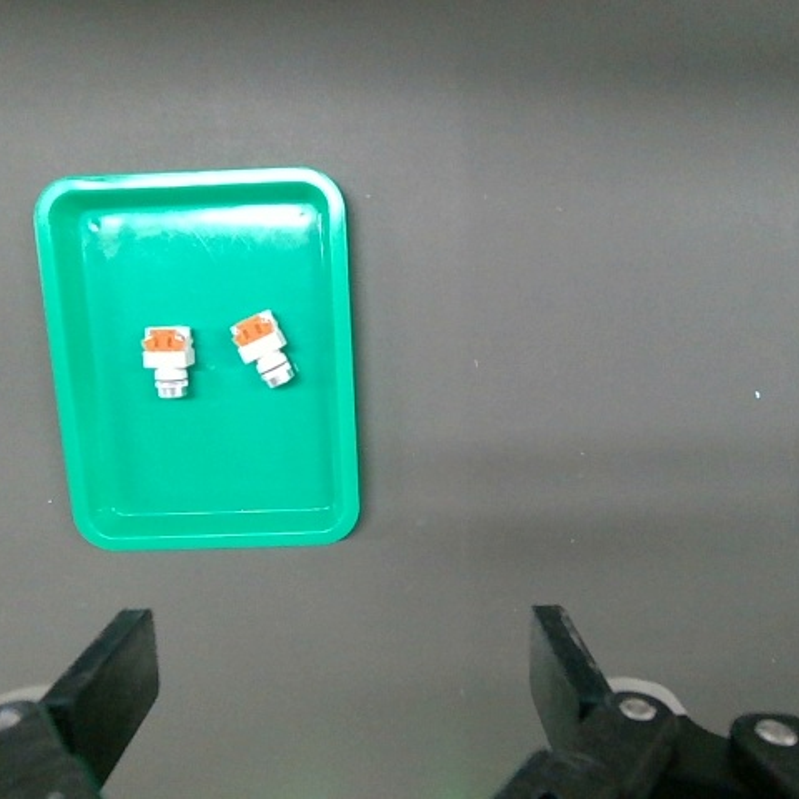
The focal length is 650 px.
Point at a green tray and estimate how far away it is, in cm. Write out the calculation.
Pixel: (242, 461)
Edges: (188, 173), (205, 546)
Size in the image = √((205 − 188)² + (546 − 173)²) = 373 px
Physical size ≈ 33.1 cm
Depth = focal length × physical size / size in the image = 650 × 33.1 / 373 = 57.7 cm
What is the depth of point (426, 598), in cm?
63.4
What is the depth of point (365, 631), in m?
0.641
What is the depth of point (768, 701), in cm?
65.4
